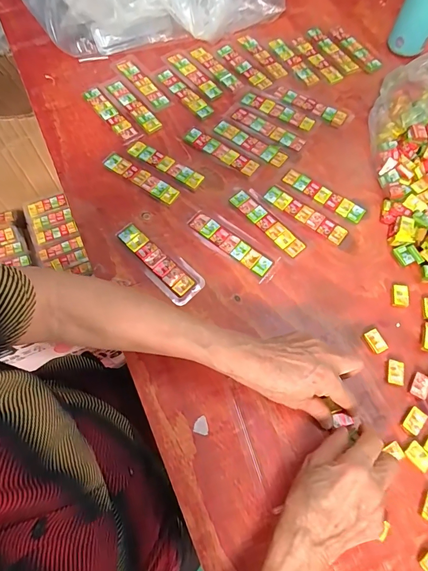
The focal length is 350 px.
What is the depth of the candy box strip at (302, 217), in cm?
46.5
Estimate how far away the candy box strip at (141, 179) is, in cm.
48.8
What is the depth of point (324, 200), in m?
0.477
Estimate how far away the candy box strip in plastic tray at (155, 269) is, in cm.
43.7
